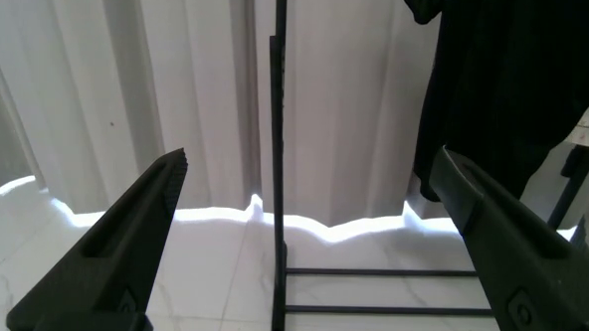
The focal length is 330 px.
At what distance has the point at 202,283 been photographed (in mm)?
972

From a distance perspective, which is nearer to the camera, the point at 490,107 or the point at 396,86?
the point at 490,107

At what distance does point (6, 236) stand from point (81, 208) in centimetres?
25.0

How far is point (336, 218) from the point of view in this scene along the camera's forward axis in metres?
1.189

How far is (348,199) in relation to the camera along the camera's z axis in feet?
3.820

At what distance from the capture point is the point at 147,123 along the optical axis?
3.505 ft

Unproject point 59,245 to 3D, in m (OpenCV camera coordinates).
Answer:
(-0.816, 0.276, 1.074)

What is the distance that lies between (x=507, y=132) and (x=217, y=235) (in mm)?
909

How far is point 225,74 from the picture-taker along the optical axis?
1012 millimetres

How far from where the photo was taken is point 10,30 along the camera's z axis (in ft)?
2.907

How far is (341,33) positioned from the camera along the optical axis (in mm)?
928

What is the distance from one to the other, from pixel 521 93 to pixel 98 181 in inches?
50.22

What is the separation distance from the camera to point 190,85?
1.023 meters

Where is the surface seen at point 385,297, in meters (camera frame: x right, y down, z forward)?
(0.270, 0.396, 0.969)

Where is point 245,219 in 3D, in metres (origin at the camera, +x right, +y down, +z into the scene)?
(-0.189, 0.203, 1.218)

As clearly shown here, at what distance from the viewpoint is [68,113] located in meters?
1.009

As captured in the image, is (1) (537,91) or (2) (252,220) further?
(2) (252,220)

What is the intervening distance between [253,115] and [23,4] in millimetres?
713

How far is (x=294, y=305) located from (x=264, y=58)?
2.465 ft

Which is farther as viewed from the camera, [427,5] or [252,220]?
[252,220]

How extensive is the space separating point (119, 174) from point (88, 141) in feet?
0.498
